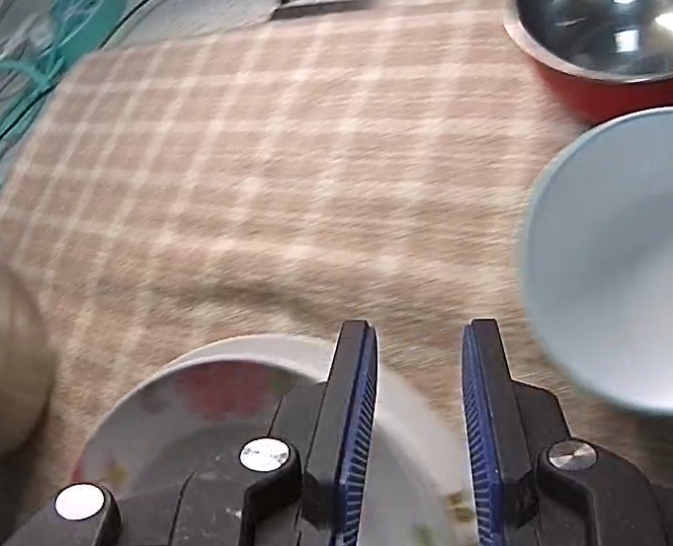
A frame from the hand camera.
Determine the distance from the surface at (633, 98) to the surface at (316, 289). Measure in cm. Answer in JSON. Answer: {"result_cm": 16.4}
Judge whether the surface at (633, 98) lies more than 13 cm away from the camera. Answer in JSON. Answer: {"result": true}
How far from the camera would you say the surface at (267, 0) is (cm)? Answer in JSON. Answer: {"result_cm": 46.2}
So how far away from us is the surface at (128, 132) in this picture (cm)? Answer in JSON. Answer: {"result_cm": 40.7}
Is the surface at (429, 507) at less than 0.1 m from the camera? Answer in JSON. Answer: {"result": false}
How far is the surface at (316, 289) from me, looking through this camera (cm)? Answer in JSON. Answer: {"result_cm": 28.6}
